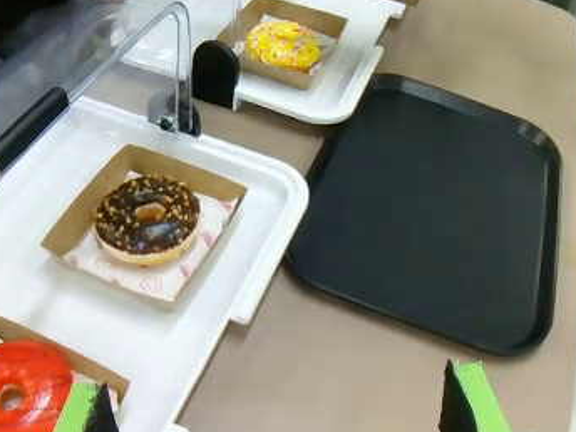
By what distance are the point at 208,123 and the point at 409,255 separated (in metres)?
0.26

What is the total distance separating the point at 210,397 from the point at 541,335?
294 millimetres

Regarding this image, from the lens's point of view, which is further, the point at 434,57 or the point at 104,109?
the point at 434,57

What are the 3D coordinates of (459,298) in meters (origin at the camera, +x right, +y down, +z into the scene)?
(0.159, 0.076, 0.542)

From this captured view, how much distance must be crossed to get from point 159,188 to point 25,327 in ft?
0.59

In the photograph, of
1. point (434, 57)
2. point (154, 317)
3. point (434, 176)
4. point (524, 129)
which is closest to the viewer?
point (154, 317)

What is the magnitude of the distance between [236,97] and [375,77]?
0.18 m

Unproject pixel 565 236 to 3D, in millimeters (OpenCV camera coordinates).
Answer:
(301, 23, 613)

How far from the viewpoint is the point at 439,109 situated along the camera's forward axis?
0.72 m

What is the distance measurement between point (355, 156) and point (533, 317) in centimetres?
25.0

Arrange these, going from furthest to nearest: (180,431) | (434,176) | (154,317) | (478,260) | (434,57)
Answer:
1. (434,57)
2. (434,176)
3. (478,260)
4. (154,317)
5. (180,431)

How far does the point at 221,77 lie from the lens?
25.04 inches

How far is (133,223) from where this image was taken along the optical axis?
51.2 cm

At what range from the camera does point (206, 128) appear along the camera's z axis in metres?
0.65

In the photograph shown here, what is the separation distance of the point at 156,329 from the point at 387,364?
0.627 feet

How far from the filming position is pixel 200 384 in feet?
1.50

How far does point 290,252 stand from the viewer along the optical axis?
21.42 inches

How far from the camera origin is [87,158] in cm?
59.3

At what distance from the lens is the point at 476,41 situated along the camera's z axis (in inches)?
33.51

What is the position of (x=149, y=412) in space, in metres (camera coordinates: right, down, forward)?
(-0.101, 0.147, 0.428)

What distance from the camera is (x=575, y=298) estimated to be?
559mm

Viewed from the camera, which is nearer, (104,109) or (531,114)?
(104,109)
